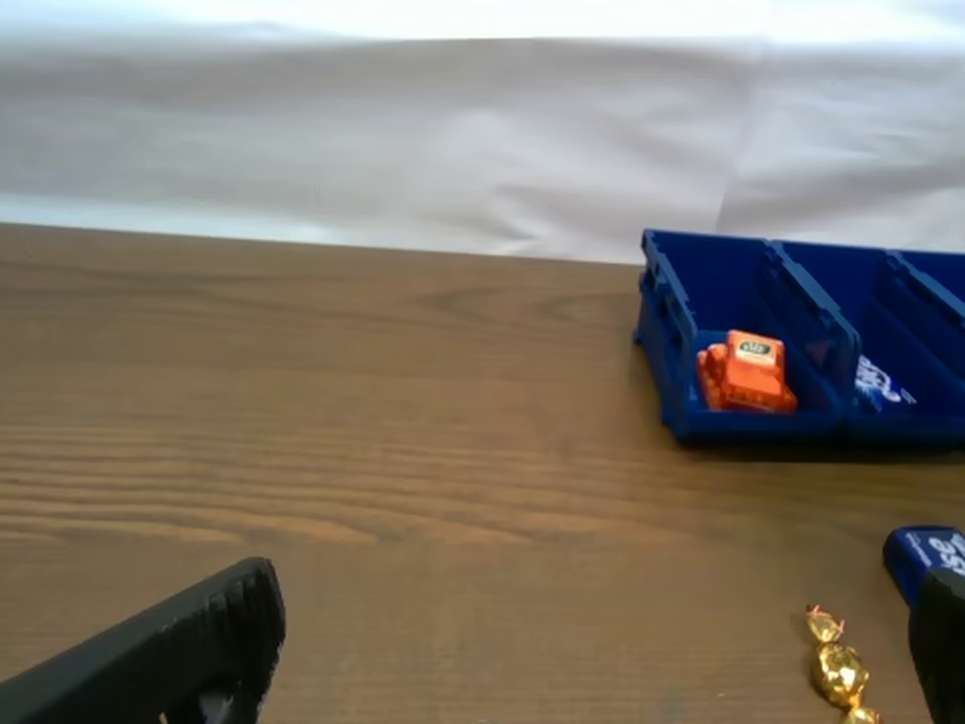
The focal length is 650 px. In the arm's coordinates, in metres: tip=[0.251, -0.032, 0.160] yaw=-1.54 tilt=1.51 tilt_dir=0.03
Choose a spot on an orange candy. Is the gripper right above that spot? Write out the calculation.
Orange candy: pixel (746, 373)
Going straight down, the gripper lands: below the picture
Offset right in the picture: about 0.096 m
Offset up in the picture: about 0.280 m
Picture right, in the arm's axes = (cos(yaw), sin(yaw)) = (cos(-1.54), sin(-1.54)) = (0.031, -1.000)
Picture up, in the arm's axes = (-sin(yaw), cos(yaw)) = (1.000, 0.031)
Move = offset right * picture right + offset up * picture up = 0.096 * (0.031, -1.000) + 0.280 * (1.000, 0.031) = (0.283, -0.087) m
Target = tip + move = (0.251, -0.032) + (0.283, -0.087) = (0.534, -0.119) m
Distance to move = sqrt(0.283^2 + (-0.087)^2) = 0.296 m
Lined up (within 0.02 m)? 0.296 >= 0.02, so no
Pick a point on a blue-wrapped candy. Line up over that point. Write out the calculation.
Blue-wrapped candy: pixel (883, 379)
Going straight down, the gripper lands: below the picture
Offset right in the picture: about 0.214 m
Offset up in the picture: about 0.349 m
Picture right, in the arm's axes = (cos(yaw), sin(yaw)) = (cos(-1.54), sin(-1.54)) = (0.031, -1.000)
Picture up, in the arm's axes = (-sin(yaw), cos(yaw)) = (1.000, 0.031)
Move = offset right * picture right + offset up * picture up = 0.214 * (0.031, -1.000) + 0.349 * (1.000, 0.031) = (0.356, -0.203) m
Target = tip + move = (0.251, -0.032) + (0.356, -0.203) = (0.607, -0.235) m
Distance to move = sqrt(0.356^2 + (-0.203)^2) = 0.410 m
Lined up already (within 0.02 m)? 0.410 >= 0.02, so no
